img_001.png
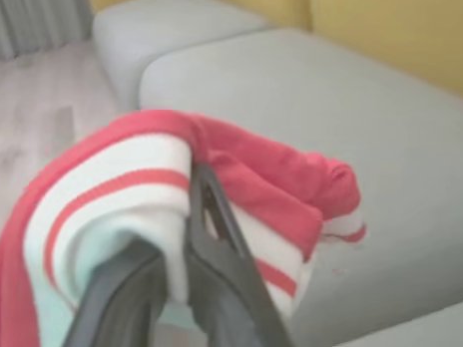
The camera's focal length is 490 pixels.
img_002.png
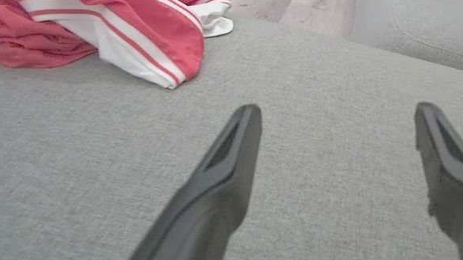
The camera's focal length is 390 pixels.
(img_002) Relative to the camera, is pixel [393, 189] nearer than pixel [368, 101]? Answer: Yes.
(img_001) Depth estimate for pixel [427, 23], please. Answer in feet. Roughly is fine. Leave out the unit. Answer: 4
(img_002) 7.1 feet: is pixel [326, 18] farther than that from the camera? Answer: No.
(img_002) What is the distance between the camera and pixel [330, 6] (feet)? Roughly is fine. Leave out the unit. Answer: 5
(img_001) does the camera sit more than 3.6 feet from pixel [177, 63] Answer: Yes.
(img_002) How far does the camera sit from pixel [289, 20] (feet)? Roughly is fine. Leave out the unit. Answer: 5
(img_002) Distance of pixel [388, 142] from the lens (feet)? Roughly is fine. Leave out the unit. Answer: 1
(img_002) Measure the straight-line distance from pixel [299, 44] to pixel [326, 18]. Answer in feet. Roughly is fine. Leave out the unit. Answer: 4
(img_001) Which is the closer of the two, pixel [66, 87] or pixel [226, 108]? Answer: pixel [226, 108]
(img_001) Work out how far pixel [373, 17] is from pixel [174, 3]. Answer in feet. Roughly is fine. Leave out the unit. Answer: 4
